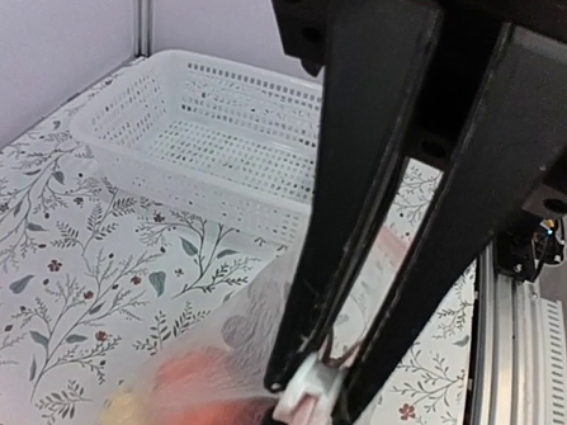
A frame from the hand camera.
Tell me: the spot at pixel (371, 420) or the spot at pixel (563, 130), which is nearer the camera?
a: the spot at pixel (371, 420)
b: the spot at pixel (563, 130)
b
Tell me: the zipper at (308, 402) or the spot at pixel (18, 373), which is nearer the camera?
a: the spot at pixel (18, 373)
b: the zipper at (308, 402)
b
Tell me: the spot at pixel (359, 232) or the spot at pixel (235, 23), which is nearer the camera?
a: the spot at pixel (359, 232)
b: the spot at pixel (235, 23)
a
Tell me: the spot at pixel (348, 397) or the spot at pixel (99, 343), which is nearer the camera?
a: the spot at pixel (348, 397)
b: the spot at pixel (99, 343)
a
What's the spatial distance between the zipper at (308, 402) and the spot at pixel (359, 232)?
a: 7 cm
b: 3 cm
b
